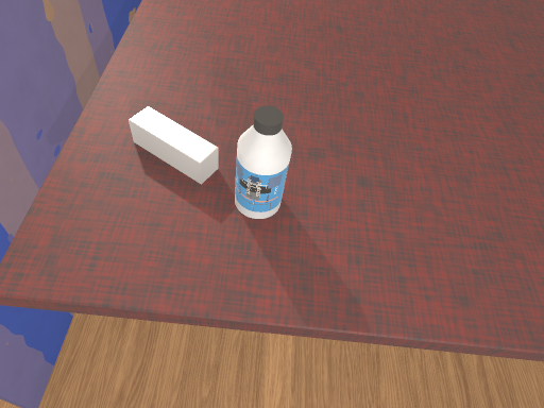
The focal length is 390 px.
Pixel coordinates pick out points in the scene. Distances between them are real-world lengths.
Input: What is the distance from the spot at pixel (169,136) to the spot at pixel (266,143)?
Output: Roughly 16.0 centimetres.
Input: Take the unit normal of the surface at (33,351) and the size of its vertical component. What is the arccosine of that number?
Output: Roughly 90°.
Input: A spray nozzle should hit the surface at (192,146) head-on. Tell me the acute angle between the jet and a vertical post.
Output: Roughly 0°.
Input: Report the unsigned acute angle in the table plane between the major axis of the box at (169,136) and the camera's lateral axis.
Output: Roughly 34°.
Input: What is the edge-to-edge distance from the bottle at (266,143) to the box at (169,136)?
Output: Roughly 4.2 centimetres.
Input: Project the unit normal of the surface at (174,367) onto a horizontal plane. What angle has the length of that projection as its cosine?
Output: Roughly 90°.
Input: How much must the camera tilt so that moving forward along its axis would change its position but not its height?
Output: Roughly 53°.
